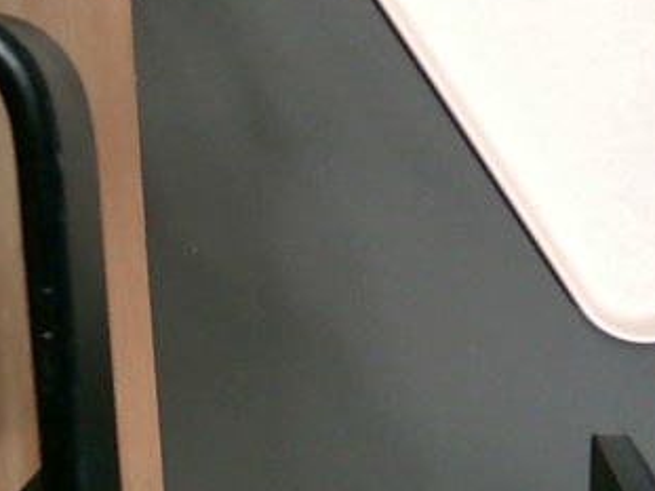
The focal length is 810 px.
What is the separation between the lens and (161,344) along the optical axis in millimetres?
427

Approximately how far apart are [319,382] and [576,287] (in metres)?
0.135

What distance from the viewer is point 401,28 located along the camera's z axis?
1.198 ft

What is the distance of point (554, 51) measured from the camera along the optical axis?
357 mm

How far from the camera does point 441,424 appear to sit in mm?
408

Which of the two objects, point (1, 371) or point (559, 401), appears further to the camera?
point (559, 401)

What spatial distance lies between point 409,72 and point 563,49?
0.071m

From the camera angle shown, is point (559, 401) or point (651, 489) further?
point (559, 401)

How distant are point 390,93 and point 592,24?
98 mm

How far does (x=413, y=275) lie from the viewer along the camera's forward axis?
39.4 cm

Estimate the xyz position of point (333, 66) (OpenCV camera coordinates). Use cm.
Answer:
(0.3, -8.5, 37.8)

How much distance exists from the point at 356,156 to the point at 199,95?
0.082m

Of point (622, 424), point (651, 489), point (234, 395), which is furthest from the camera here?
point (234, 395)

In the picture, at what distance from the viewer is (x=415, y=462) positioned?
0.415 m

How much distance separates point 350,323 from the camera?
40.5 cm

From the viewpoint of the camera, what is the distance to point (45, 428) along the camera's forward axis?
4.60 inches

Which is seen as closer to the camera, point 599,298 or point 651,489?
point 651,489

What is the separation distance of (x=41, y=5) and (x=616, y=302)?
11.45 inches

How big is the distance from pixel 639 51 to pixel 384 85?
0.117 metres

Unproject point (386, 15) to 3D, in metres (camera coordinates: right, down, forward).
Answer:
(0.027, -0.106, 0.366)

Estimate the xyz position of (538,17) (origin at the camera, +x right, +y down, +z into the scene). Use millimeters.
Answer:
(96, -103, 355)

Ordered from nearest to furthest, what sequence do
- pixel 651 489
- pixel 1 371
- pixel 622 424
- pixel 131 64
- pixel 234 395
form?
pixel 651 489 < pixel 1 371 < pixel 131 64 < pixel 622 424 < pixel 234 395

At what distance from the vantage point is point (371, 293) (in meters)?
0.400
